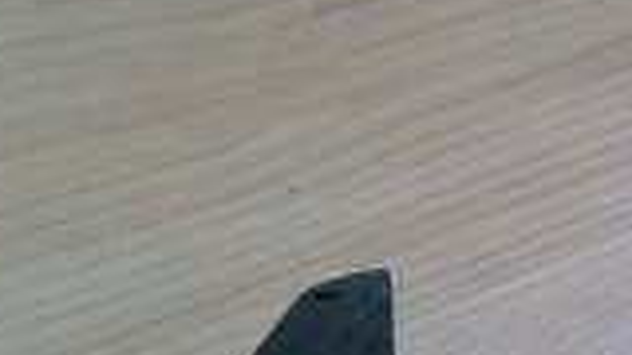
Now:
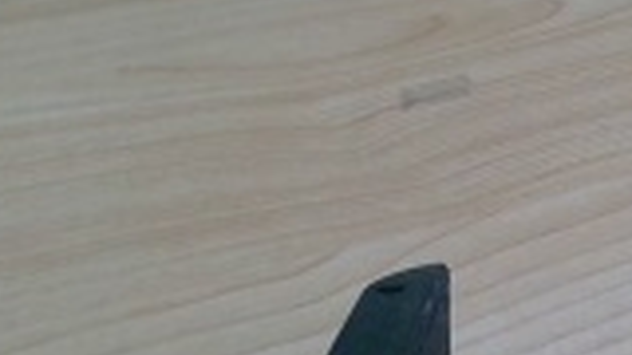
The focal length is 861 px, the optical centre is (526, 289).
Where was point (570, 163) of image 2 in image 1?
[475, 50]
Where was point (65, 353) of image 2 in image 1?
[12, 225]
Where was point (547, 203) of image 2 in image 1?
[454, 82]
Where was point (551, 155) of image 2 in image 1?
[456, 45]
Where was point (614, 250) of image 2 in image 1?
[517, 114]
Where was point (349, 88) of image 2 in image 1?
[265, 2]
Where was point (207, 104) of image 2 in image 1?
[131, 23]
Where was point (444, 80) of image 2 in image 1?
out of view
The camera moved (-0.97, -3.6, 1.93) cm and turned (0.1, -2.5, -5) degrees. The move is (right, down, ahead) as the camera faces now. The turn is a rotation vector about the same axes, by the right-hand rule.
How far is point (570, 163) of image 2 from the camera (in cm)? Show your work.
Match in image 1: (475, 50)
Lens distortion: small
Without the rotation = (475, 50) rotated by (-0.1, 2.5, 5) degrees = (534, 50)
Parallax in y = 50 − 163 = -113 px
Pixels from centre = 50 − 289 = -239 px
Depth = (focal length × move down − pixels from centre × move ahead) / parallax = (861 × (-3.6) − (-239) × 1.93) / (-113) = (-3099.6 − (-461.27)) / (-113) = -2638.33 / (-113) = 23.3 cm
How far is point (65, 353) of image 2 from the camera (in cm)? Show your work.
Match in image 1: (12, 225)
Lens distortion: small
Without the rotation = (12, 225) rotated by (-0.1, 2.5, 5) degrees = (69, 186)
Parallax in y = 186 − 353 = -167 px
Pixels from centre = 186 − 289 = -103 px
Depth = (focal length × move down − pixels from centre × move ahead) / parallax = (861 × (-3.6) − (-103) × 1.93) / (-167) = (-3099.6 − (-198.79)) / (-167) = -2900.81 / (-167) = 17.4 cm
